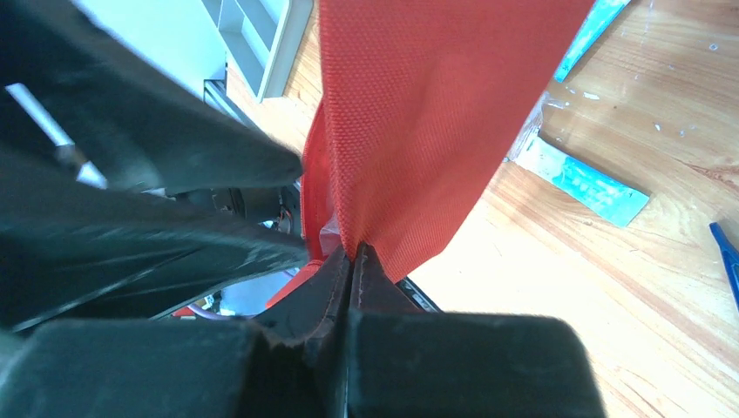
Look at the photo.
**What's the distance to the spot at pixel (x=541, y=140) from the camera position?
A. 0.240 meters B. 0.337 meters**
A

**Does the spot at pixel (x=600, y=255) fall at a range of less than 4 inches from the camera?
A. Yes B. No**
B

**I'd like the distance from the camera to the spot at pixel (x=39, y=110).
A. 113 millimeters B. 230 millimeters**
A

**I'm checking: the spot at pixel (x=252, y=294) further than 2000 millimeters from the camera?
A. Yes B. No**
B

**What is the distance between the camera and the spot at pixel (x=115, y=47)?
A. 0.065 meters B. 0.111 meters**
B

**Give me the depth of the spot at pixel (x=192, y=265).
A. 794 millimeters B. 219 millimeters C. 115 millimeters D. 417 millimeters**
C

